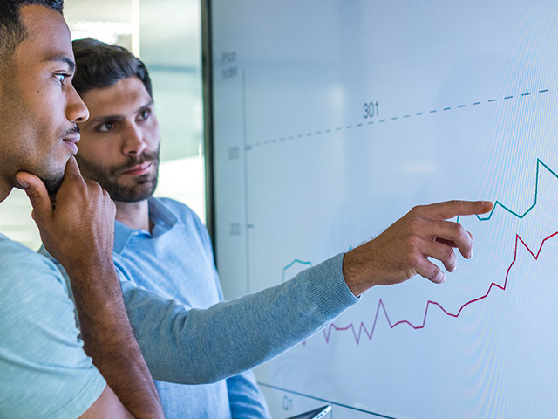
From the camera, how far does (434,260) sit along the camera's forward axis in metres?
1.40

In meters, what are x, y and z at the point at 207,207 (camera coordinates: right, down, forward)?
(-0.18, -0.01, 2.08)

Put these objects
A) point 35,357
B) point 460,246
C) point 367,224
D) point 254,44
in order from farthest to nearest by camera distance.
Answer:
point 254,44 → point 367,224 → point 460,246 → point 35,357

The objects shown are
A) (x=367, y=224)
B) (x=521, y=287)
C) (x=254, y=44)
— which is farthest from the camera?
(x=254, y=44)

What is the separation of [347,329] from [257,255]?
1.25 feet

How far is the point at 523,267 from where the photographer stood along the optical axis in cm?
115

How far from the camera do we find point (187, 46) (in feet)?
6.89

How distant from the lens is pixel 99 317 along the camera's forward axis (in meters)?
1.12

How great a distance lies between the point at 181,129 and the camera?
211cm

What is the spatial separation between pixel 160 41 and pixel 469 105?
112cm

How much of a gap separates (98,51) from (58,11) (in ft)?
1.91

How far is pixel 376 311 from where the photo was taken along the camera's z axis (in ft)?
4.81

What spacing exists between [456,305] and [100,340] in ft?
1.79

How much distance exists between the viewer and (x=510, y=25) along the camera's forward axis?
116 centimetres

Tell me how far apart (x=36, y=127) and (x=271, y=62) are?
2.94 feet

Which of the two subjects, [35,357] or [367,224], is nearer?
[35,357]

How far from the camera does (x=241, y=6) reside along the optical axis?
1924mm

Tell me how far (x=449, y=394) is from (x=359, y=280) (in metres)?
0.36

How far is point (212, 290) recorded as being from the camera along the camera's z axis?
1.65 m

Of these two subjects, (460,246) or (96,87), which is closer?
(460,246)

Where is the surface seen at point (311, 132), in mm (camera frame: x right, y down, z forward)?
(65, -154, 1624)

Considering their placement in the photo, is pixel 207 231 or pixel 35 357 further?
pixel 207 231

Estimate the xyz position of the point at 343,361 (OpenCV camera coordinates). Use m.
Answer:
(0.12, 0.29, 1.56)
